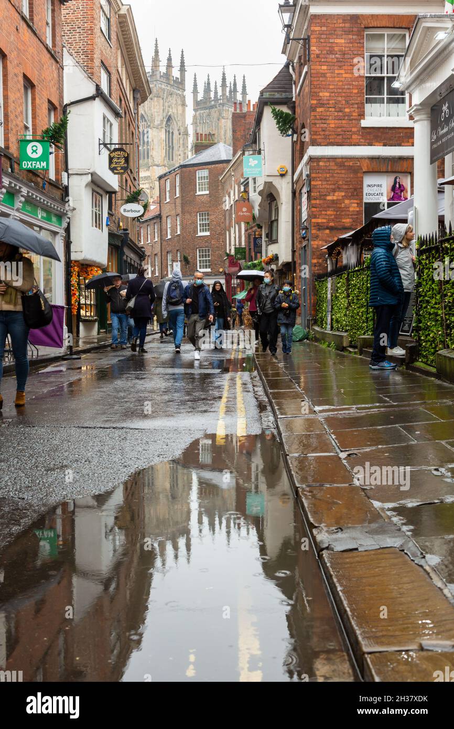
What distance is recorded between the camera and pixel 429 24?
35.5ft

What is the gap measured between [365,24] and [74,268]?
12.6 m

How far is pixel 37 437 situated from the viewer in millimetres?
6688

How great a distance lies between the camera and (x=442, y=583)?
117 inches

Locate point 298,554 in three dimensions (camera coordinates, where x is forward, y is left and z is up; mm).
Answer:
(3605, -342, -907)

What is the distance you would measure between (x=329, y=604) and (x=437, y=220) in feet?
31.8

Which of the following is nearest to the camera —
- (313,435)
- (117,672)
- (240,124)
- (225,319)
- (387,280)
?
(117,672)

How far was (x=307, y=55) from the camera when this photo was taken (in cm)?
2208

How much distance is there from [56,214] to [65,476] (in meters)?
18.3

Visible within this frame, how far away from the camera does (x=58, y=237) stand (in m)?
22.9

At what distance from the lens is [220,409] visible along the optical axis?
855 centimetres

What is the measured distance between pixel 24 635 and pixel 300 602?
107 cm

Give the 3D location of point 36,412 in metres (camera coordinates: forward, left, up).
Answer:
(8.32, 2.09, -0.53)

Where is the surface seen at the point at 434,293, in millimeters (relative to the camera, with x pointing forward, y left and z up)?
(9852, -2704, 926)

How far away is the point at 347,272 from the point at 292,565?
524 inches

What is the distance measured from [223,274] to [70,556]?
66.1 meters

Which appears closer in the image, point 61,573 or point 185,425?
point 61,573

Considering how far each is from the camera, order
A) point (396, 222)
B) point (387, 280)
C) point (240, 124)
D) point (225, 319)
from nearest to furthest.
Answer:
point (387, 280) < point (396, 222) < point (225, 319) < point (240, 124)

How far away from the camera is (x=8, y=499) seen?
4637 millimetres

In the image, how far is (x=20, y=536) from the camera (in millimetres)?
3928

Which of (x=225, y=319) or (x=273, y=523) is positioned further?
(x=225, y=319)

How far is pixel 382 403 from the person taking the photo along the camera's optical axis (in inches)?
307

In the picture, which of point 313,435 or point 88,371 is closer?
point 313,435
